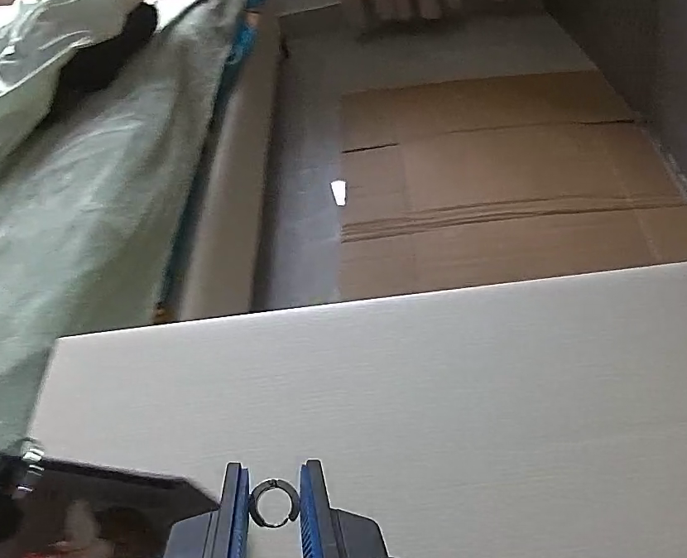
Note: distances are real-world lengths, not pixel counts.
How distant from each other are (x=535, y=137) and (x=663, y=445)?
0.955 meters

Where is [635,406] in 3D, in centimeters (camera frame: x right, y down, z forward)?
(13.3, 5.1, 19.6)

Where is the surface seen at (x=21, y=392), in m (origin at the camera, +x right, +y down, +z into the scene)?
(-0.217, 0.072, 0.288)

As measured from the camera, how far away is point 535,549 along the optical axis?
0.559 ft

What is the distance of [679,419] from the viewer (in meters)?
0.186

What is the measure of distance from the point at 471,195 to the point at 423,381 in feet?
2.534

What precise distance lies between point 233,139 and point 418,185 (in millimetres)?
382

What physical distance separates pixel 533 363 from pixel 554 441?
3.8 centimetres

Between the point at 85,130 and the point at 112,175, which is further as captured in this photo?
the point at 85,130

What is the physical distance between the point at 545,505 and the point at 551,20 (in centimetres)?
159.9

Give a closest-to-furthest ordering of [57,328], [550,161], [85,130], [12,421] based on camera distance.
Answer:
[12,421]
[57,328]
[85,130]
[550,161]

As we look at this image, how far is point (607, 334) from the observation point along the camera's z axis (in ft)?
0.724

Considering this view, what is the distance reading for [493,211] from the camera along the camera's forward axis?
2.977 feet

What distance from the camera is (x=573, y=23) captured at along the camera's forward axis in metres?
1.209

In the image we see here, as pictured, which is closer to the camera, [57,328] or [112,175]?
[57,328]

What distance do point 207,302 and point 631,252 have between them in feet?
2.280

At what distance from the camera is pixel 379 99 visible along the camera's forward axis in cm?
122.3

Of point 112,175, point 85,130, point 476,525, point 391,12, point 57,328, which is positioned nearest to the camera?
point 476,525

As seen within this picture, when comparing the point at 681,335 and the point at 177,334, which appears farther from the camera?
the point at 177,334

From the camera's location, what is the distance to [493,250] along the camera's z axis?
2.787 feet

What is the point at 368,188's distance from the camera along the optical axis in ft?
3.337

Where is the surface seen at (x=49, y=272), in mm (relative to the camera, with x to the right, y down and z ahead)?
(-236, -11, 363)

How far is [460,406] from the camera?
0.217 m
